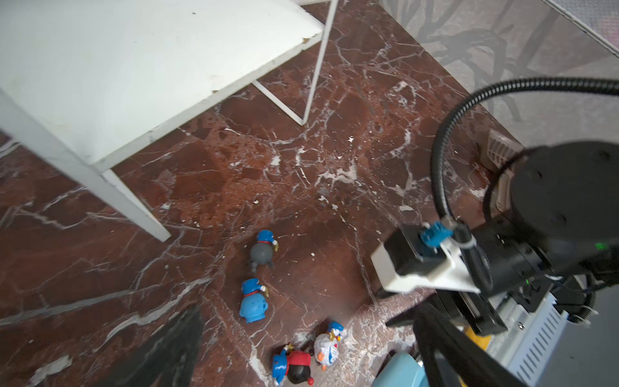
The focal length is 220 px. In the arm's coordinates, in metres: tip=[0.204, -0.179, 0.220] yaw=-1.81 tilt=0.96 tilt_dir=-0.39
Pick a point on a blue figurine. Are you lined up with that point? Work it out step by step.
Blue figurine: pixel (254, 305)
Spot straight below the gripper: (272, 316)
Gap right in the picture ≈ -0.023 m
Gap up in the picture ≈ 0.011 m
Picture right, in the arm's axes = (cos(yaw), sin(yaw)) = (cos(-1.81), sin(-1.81)) = (-0.237, -0.972)
Picture up, in the arm's axes = (-sin(yaw), cos(yaw)) = (0.972, -0.237)
Move = gap right × picture right + gap up × picture up = -0.023 × (-0.237, -0.972) + 0.011 × (0.972, -0.237) = (0.016, 0.020) m
Target = tip + move = (0.204, -0.179) + (0.016, 0.020) = (0.220, -0.159) m
Distance to move = √(0.016² + 0.020²) = 0.026 m
Lined up (within 0.02 m)? 0.026 ≥ 0.02, so no
